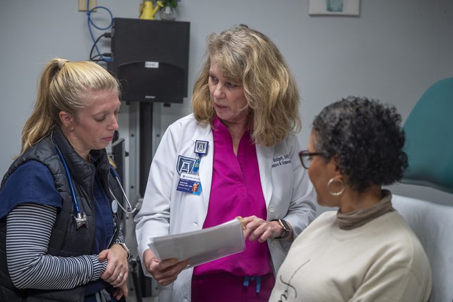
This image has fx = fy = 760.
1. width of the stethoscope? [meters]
0.19m.
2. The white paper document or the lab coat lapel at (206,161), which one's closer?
The white paper document.
